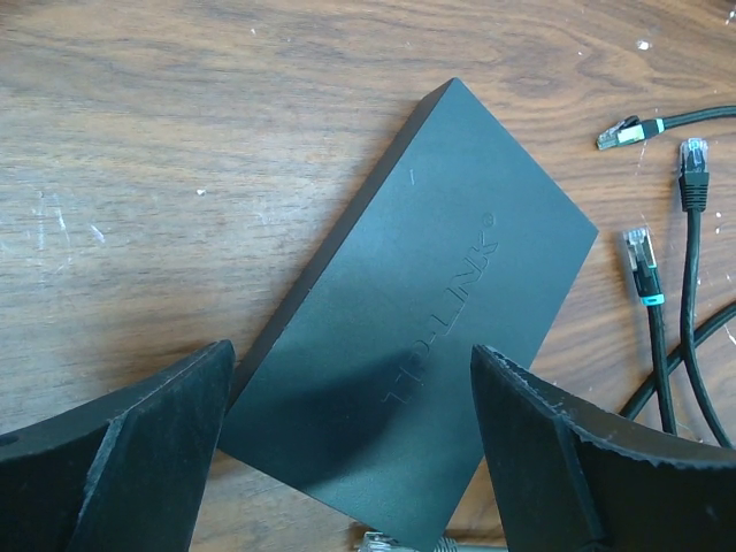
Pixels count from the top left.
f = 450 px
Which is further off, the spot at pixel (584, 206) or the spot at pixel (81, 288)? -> spot at pixel (584, 206)
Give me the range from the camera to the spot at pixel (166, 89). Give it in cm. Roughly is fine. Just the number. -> 15
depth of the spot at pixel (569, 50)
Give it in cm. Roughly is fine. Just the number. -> 23
